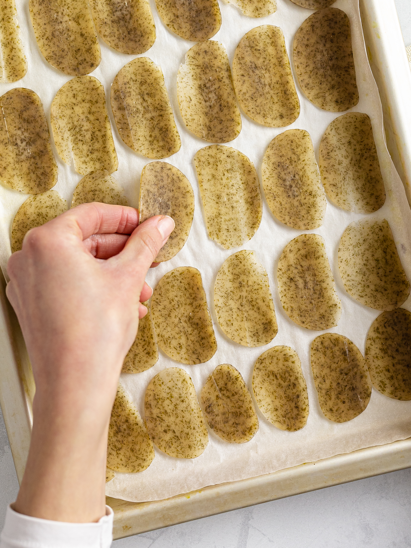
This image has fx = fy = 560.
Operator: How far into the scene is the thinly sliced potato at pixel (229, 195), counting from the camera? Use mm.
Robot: 406 millimetres
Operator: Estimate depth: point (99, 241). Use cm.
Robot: 38.1 centimetres
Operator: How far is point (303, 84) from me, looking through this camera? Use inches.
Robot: 16.0 inches
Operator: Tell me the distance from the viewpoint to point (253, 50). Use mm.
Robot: 403 millimetres
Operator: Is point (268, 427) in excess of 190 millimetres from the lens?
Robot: yes
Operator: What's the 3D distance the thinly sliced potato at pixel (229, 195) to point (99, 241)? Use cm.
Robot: 9.9 centimetres
